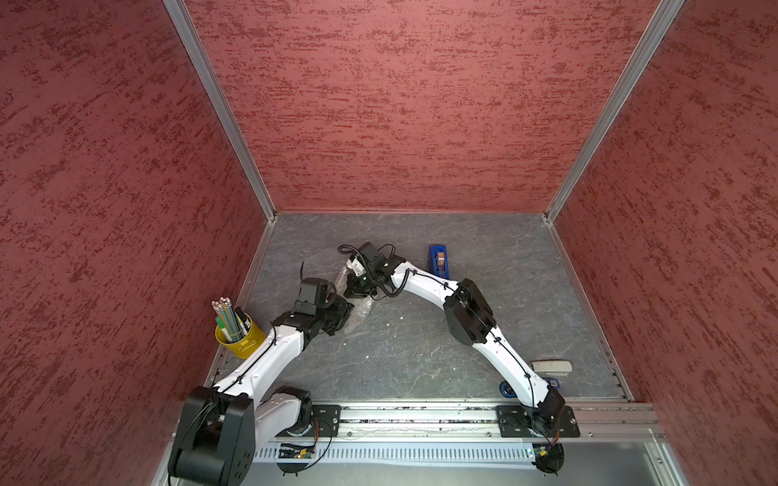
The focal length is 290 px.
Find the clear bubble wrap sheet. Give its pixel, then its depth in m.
(361, 306), 0.936 m
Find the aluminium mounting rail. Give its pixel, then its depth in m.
(359, 421), 0.766 m
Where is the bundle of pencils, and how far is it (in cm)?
(235, 325), 80.4 cm
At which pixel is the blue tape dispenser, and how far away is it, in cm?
(439, 262), 100.4 cm
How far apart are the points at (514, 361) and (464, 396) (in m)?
0.223
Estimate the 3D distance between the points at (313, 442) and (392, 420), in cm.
20.0
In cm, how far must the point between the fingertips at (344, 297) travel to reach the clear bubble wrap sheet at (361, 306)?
7.2
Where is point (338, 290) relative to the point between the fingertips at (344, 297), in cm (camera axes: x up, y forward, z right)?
2.2, -0.1, -1.9
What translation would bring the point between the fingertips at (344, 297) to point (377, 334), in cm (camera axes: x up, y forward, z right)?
-10.5, -6.2, 11.3
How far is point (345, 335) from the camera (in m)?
0.885
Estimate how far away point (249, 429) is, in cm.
42.2
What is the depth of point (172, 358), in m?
0.730
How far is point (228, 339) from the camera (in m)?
0.824
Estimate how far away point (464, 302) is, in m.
0.697
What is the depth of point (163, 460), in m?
0.708
